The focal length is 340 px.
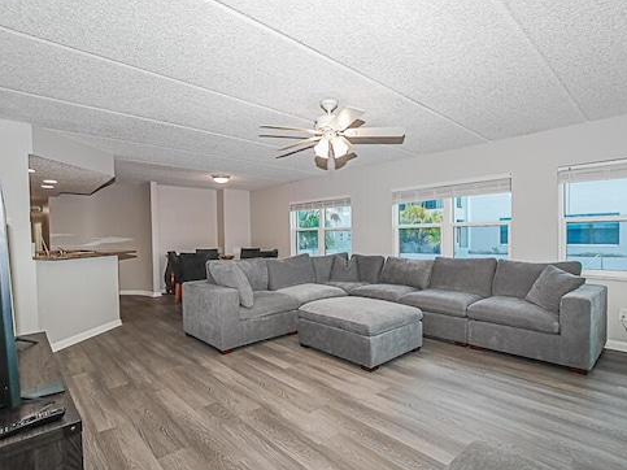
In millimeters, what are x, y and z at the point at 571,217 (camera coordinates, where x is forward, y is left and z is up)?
(3854, -3006, 199)

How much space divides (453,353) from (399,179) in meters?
2.89

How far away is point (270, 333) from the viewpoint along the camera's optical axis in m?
4.24

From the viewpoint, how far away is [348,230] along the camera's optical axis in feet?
21.7

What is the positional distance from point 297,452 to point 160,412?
116cm

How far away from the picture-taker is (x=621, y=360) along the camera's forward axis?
318 centimetres

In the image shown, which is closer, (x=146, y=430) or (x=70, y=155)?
(x=146, y=430)

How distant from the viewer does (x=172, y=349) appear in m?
4.00

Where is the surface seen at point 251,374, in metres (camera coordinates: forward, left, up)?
(3.21, 0.57, -1.30)

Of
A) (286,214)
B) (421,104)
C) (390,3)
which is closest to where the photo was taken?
(390,3)

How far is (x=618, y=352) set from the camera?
134 inches

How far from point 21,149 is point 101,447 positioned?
312 centimetres

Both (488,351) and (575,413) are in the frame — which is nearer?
(575,413)

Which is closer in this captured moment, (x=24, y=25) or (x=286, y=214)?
(x=24, y=25)

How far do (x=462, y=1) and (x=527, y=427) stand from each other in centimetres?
255

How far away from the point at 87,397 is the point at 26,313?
1.54 metres

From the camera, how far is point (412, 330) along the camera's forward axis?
11.7 feet

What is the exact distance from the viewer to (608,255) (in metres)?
3.63

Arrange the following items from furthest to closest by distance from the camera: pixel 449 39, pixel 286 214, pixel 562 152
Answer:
pixel 286 214 > pixel 562 152 > pixel 449 39

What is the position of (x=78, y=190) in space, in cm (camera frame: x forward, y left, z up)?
(636, 414, 79)

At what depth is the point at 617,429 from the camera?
6.85ft

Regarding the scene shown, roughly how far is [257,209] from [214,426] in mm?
6690

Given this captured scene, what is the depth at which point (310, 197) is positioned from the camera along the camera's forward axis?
7151 mm
